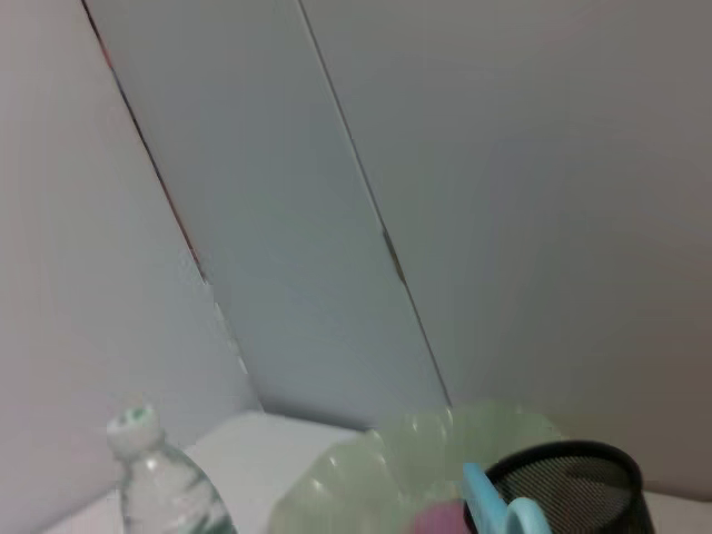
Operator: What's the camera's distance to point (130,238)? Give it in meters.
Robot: About 0.813 m.
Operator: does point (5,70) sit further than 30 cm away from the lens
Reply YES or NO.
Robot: YES.
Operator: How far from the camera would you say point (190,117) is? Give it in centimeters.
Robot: About 70.9 cm.
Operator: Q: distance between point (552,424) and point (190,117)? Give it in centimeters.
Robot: About 47.2 cm.
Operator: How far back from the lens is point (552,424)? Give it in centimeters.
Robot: About 48.5 cm.
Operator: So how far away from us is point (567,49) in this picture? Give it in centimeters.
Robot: About 36.3 cm.
